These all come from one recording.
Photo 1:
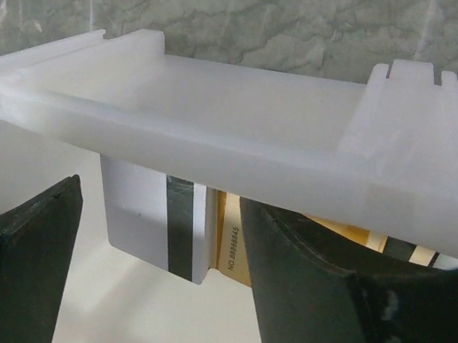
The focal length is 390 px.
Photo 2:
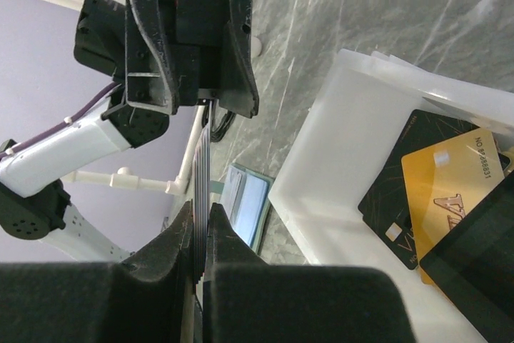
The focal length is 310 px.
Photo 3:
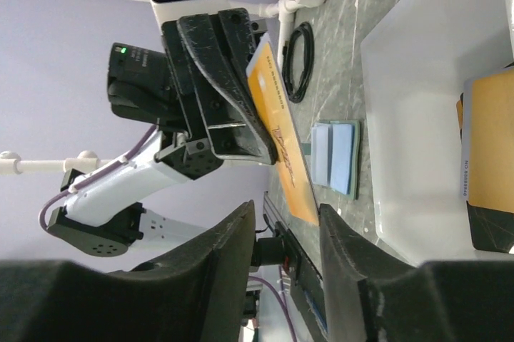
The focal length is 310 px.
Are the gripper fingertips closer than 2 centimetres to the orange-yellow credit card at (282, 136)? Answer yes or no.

no

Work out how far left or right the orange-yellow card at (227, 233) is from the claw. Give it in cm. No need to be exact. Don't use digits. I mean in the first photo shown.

right: three centimetres

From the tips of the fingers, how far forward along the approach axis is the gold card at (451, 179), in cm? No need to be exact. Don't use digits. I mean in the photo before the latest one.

three centimetres

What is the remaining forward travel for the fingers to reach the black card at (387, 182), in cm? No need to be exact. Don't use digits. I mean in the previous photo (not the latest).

six centimetres

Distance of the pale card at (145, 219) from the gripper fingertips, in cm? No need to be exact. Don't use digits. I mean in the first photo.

two centimetres

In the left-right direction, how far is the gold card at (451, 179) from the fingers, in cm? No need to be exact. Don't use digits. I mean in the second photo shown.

right: fifteen centimetres

